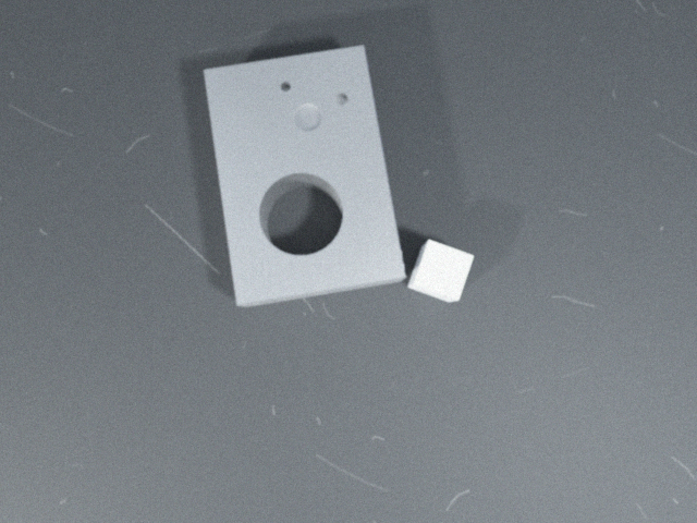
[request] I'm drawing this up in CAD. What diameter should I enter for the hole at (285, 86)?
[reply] Around 0.6 cm.
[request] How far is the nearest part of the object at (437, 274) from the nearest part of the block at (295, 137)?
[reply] Around 0.6 cm.
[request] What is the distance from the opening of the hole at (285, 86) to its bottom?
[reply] Around 0.8 cm.
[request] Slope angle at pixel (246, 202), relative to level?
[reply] Around 0°.
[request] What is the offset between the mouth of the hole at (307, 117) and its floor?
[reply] Around 0.3 cm.
